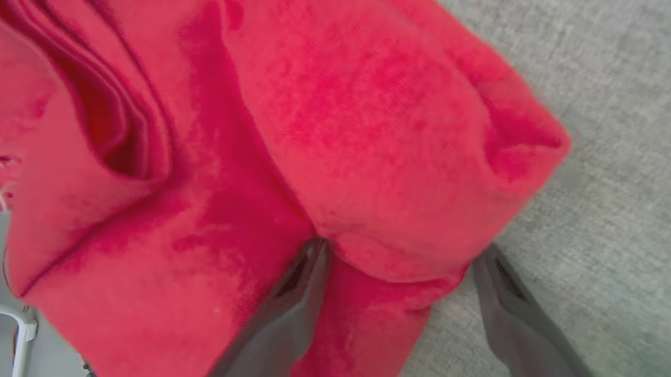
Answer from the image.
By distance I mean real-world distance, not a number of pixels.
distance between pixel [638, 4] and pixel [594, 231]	4.0cm.
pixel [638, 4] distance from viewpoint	5.6cm.
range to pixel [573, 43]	6.2cm.
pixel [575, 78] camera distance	6.3cm.
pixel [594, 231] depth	6.4cm.
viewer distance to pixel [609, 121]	6.0cm.
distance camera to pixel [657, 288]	5.9cm.
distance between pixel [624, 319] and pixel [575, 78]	4.8cm.
